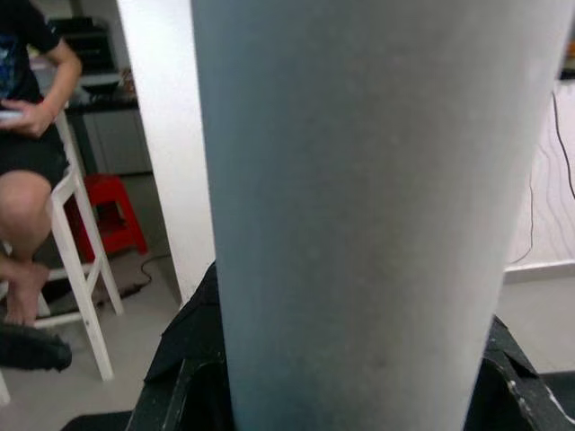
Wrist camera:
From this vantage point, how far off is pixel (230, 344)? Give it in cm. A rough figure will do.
6 cm
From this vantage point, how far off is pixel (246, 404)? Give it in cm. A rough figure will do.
6 cm
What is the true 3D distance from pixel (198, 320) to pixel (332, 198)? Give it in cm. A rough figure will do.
4 cm
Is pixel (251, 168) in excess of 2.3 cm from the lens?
Yes
